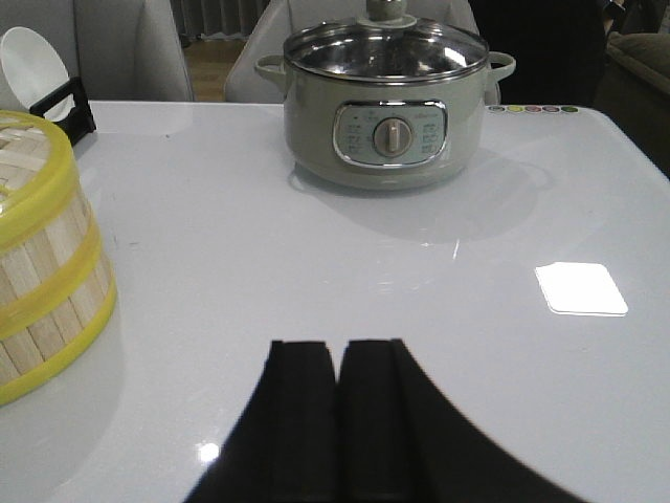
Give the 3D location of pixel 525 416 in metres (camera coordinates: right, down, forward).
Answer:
(0.135, 0.123, 0.362)

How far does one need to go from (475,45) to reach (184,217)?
1.255 ft

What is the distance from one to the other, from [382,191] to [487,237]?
0.140 metres

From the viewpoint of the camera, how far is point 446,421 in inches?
3.32

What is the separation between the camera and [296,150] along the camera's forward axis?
61.5 centimetres

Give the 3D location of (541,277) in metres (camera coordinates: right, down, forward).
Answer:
(0.196, 0.035, 0.484)

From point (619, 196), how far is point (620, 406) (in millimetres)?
316

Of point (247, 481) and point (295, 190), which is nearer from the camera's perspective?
point (247, 481)

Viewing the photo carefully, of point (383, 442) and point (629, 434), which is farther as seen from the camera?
point (629, 434)

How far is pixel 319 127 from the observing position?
0.563m

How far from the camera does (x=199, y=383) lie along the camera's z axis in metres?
0.389

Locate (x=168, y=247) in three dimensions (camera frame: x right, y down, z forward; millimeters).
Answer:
(-167, 8, 529)

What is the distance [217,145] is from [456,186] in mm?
333

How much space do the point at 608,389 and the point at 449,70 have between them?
13.27 inches

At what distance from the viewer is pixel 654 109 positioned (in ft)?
4.276

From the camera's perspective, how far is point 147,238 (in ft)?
1.775

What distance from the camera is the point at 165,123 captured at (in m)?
0.781

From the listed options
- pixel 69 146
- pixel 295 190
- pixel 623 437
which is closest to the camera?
pixel 623 437

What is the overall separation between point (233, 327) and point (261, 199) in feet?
0.682

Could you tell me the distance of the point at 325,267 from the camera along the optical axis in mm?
496

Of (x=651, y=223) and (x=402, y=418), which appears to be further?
(x=651, y=223)

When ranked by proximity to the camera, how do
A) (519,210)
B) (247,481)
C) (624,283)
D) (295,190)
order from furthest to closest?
1. (295,190)
2. (519,210)
3. (624,283)
4. (247,481)

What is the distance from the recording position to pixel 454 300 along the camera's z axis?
0.456 metres
